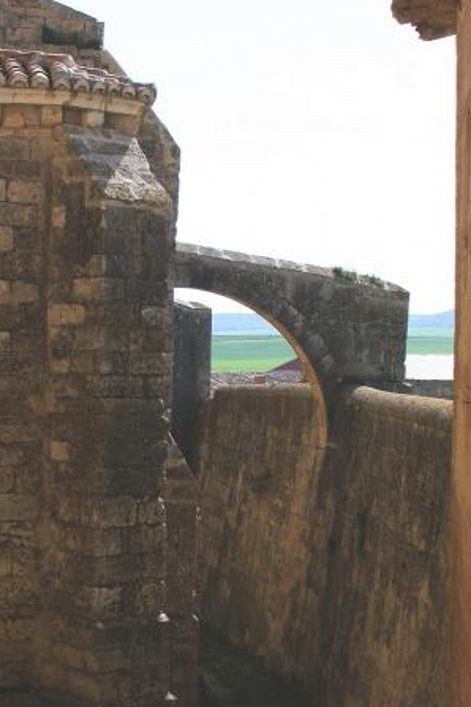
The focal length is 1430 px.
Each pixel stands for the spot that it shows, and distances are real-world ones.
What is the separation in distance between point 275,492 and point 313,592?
9.43 feet

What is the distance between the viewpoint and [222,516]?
2191 cm

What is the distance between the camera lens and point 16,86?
35.4 ft

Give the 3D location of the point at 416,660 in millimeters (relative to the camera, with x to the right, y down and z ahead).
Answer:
(1391, 2362, 11007)

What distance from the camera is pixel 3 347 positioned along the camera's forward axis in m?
10.9

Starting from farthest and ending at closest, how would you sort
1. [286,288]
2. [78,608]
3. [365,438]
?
[286,288]
[365,438]
[78,608]

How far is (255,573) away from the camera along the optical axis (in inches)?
773

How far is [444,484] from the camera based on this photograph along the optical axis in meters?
11.2

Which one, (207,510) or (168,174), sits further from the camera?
(207,510)

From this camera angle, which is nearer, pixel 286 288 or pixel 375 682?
pixel 375 682

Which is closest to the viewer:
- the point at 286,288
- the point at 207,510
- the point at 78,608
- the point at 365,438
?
the point at 78,608

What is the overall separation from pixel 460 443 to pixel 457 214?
4.06 feet

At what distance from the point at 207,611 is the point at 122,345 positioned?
11236 mm

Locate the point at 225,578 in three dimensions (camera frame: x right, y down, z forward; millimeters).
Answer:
(-151, 3306, 20930)

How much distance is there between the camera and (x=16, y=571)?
10917 millimetres

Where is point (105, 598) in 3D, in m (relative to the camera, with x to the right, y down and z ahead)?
(-0.98, 1.84, 10.62)

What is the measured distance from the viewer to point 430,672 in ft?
34.1

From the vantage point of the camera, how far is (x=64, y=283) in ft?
35.7

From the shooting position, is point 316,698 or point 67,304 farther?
point 316,698

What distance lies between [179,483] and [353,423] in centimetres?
416

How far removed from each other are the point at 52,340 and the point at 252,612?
935 cm

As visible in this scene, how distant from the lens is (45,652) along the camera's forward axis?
35.9 feet

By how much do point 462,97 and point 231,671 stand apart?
1198 centimetres
